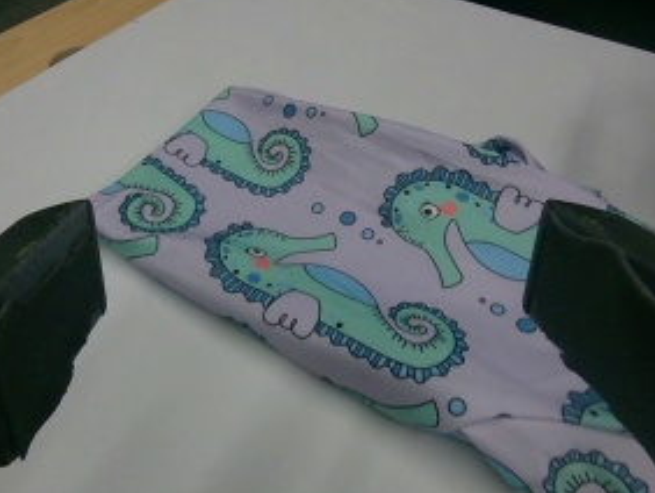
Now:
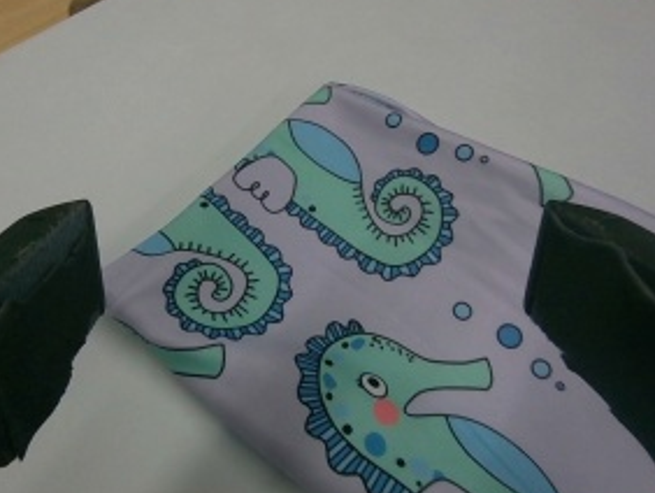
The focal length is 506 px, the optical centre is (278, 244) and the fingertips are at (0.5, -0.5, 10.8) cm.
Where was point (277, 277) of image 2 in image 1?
[195, 201]
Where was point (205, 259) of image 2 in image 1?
[146, 192]
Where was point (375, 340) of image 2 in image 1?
[260, 231]
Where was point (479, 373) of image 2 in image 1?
[328, 241]
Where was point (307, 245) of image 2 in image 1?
[215, 182]
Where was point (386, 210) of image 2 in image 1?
[267, 156]
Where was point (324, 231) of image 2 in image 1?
[226, 173]
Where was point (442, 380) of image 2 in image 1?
[302, 247]
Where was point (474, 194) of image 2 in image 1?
[321, 136]
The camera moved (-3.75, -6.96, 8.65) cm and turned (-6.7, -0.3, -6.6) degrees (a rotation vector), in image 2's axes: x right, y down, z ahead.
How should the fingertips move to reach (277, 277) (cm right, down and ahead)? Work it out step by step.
In image 1: (195, 201)
Lens distortion: small
Without the rotation = (195, 201) rotated by (6.7, 0.3, 6.6) degrees = (205, 131)
Parallax in y = 131 - 277 = -146 px
Pixels from centre = 131 - 244 = -113 px
Depth = (focal length · move down - pixels from centre · move ahead) / parallax = (506 · (-6.96) - (-113) · 8.65) / (-146) = (-3521.76 - (-977.45)) / (-146) = -2544.31 / (-146) = 17.4 cm
Right of the camera = (x - centre x) · depth / focal length = (277 - 278) · 17.4 / 506 = 0.0 cm
Down from the camera = (y - centre y) · depth / focal length = (277 - 244) · 17.4 / 506 = 1.1 cm
From the fingertips = (right, down, depth) - fingertips = (0.0, 1.1, 17.4) - (0.5, -0.5, 10.8) = (-0.5, 1.6, 6.6) cm
Between the fingers? no
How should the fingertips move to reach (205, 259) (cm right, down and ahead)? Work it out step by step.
In image 1: (146, 192)
Lens distortion: small
Without the rotation = (146, 192) rotated by (6.7, 0.3, 6.6) degrees = (157, 116)
Parallax in y = 116 - 259 = -143 px
Pixels from centre = 116 - 244 = -128 px
Depth = (focal length · move down - pixels from centre · move ahead) / parallax = (506 · (-6.96) - (-128) · 8.65) / (-143) = (-3521.76 - (-1107.2)) / (-143) = -2414.56 / (-143) = 16.9 cm
Right of the camera = (x - centre x) · depth / focal length = (205 - 278) · 16.9 / 506 = -2.4 cm
Down from the camera = (y - centre y) · depth / focal length = (259 - 244) · 16.9 / 506 = 0.5 cm
From the fingertips = (right, down, depth) - fingertips = (-2.4, 0.5, 16.9) - (0.5, -0.5, 10.8) = (-2.9, 1.0, 6.1) cm
Between the fingers? no
